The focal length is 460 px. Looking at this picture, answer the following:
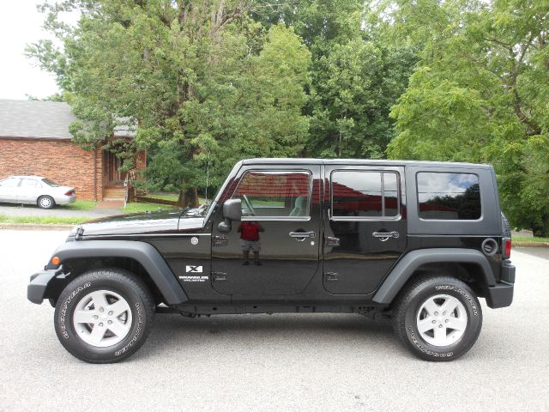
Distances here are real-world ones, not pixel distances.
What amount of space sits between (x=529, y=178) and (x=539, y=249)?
3.63 meters

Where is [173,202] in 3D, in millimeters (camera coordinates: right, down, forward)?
(-5412, -161, 24438)

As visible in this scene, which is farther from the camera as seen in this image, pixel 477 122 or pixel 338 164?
pixel 477 122

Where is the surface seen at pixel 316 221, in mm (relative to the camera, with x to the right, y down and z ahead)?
(383, 146, 4188)

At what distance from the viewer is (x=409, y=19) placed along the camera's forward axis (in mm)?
14219

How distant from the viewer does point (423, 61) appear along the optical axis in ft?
51.0

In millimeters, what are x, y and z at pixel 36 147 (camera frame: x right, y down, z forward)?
(-12446, -3072, 23797)

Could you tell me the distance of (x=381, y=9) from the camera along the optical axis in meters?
14.8

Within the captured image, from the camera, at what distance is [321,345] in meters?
4.54

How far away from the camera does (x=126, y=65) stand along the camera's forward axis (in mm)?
17703

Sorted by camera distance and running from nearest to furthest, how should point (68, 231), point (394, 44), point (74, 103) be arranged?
point (68, 231), point (394, 44), point (74, 103)

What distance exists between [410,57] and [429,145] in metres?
20.0

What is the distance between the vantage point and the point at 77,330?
3971 mm

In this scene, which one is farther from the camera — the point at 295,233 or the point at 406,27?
the point at 406,27

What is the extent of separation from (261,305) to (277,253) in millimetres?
533

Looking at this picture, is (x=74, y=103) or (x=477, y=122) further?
(x=74, y=103)

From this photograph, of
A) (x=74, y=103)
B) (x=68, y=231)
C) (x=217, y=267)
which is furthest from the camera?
(x=74, y=103)

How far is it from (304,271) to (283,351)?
0.82m

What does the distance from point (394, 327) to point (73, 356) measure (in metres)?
2.97

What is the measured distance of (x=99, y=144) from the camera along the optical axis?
23.4m

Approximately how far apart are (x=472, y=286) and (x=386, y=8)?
1278 centimetres

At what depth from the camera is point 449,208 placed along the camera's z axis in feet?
14.2

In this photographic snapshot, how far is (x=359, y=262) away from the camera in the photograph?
4.24 meters
